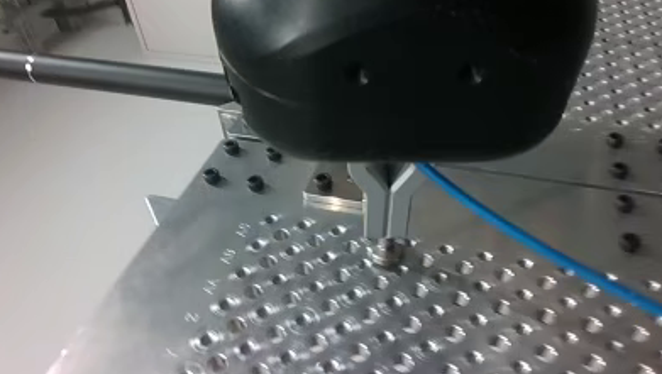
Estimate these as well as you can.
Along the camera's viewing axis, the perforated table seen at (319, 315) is 0.247 m out.
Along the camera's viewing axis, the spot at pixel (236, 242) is 0.285 m out.
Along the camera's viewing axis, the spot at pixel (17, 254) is 1.248 m out.
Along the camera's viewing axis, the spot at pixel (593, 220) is 0.281 m out.
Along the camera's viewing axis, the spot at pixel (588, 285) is 0.250 m out.
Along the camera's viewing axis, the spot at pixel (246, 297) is 0.257 m out.
